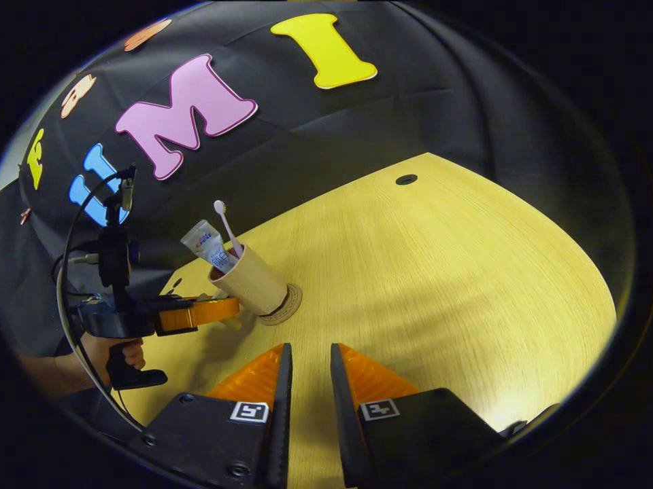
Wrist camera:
Estimate depth: the surface at (324, 308).

286 mm.

Need depth of the surface at (303, 180) from the camera.

595 mm.

Can you estimate how far the surface at (410, 304) is from the surface at (303, 180)?

489 mm.

What's the depth to the surface at (405, 394)?

76 mm.

Between the surface at (326, 358) and the surface at (158, 137), what's closest to the camera?

The surface at (326, 358).

Pick the nearer of the surface at (471, 183) and the surface at (410, 304).

The surface at (410, 304).

Find the real distance, not the image one, between the surface at (324, 308) and the surface at (471, 183).

374 mm.

